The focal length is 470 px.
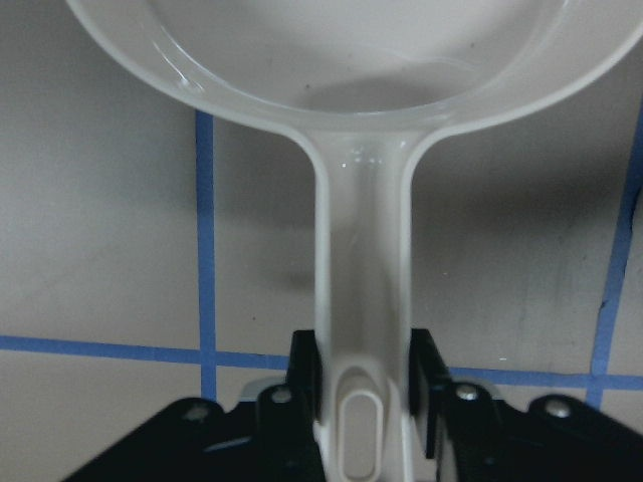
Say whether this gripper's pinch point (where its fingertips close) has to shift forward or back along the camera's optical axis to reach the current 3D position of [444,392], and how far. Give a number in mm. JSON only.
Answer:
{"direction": "back", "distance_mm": 45}

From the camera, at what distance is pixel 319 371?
14.6 cm

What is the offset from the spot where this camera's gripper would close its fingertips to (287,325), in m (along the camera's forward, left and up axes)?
(0.126, 0.037, -0.014)

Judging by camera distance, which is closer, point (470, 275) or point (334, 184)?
point (334, 184)

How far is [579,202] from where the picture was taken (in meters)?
0.261

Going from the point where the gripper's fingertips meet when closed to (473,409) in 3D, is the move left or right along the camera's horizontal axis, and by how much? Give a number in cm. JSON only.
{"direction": "right", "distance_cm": 2.0}

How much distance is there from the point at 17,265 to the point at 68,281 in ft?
0.106

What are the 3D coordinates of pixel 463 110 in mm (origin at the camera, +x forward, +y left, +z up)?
(186, -53, 51)

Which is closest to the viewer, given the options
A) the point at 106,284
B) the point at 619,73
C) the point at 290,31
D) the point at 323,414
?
the point at 323,414

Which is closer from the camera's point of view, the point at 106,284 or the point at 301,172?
the point at 301,172

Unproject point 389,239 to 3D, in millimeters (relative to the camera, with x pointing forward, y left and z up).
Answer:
(154, -19, 0)

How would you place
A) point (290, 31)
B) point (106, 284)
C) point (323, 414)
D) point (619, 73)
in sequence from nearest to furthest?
point (323, 414), point (290, 31), point (619, 73), point (106, 284)

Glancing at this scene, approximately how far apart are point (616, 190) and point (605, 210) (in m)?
0.012

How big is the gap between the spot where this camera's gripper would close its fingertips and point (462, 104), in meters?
0.110

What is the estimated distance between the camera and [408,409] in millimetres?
152

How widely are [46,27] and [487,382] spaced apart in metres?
0.323

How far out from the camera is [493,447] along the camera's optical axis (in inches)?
3.24

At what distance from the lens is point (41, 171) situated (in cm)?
27.0

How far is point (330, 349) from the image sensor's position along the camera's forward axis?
14.7 centimetres

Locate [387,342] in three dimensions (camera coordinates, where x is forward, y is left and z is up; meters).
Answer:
(0.153, -0.019, -0.034)

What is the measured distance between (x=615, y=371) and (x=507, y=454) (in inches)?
9.89

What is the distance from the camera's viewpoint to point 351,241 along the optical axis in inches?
6.11

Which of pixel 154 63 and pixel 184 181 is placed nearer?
pixel 154 63

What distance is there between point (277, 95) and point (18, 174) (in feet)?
0.572

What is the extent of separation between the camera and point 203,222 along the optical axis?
0.273 m

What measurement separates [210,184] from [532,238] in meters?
0.186

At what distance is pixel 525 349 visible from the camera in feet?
0.927
